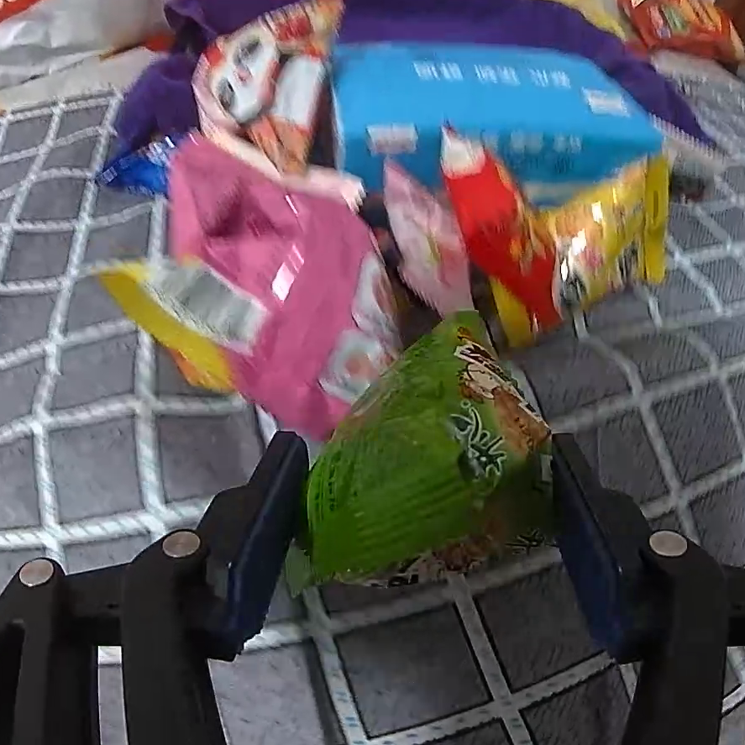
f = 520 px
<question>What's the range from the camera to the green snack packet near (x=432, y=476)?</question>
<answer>I'd estimate 8.3 centimetres.</answer>
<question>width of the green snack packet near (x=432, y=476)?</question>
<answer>Roughly 4.9 centimetres.</answer>
